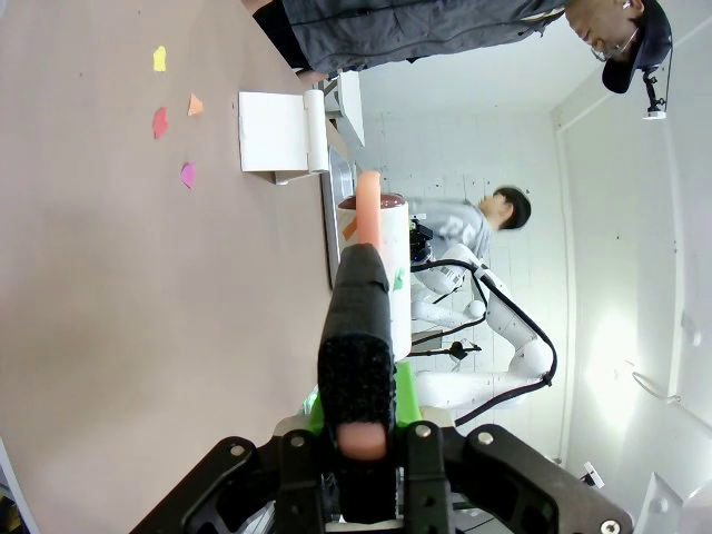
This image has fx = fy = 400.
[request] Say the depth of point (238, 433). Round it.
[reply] Approximately 0.40 m.
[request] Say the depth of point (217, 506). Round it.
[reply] Approximately 0.08 m.
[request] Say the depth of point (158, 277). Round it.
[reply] Approximately 0.29 m.
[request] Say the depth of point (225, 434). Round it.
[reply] Approximately 0.37 m.
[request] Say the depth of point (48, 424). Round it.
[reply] Approximately 0.16 m.
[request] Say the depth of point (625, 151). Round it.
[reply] Approximately 2.37 m.
